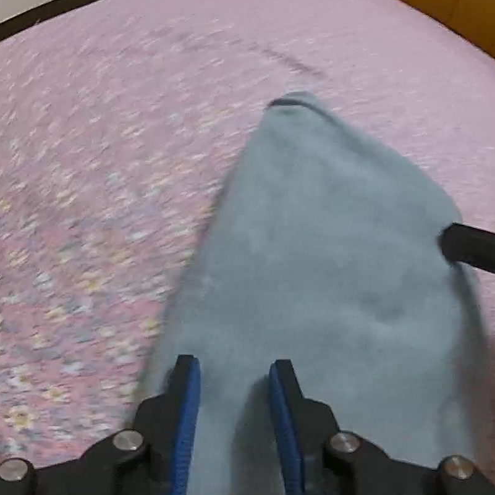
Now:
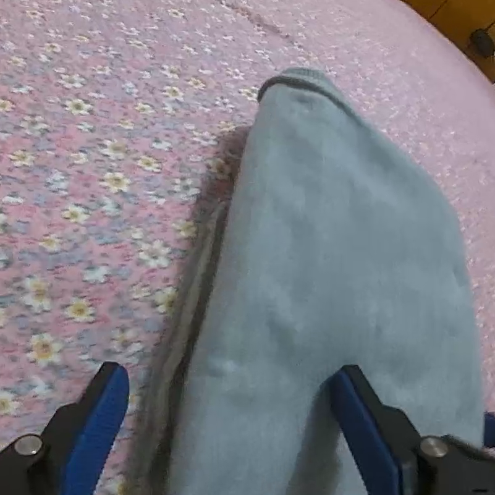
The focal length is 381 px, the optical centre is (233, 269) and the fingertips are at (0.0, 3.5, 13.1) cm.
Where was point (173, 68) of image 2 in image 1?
[208, 103]
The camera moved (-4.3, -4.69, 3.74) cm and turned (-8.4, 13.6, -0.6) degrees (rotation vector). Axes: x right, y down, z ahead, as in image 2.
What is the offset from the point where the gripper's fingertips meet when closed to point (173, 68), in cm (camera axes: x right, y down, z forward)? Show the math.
Same point in image 1: (208, 103)
Lens distortion: too large to triangulate
Estimated depth ≈ 20.8 cm
Right of the camera ≈ -3.7 cm
Down from the camera ≈ -12.3 cm
Offset = (right, down, depth) - fingertips = (-3.7, -12.3, 20.8) - (0.0, 3.5, 13.1) = (-3.7, -15.8, 7.7) cm
Would the fingertips close on that exact spot? no
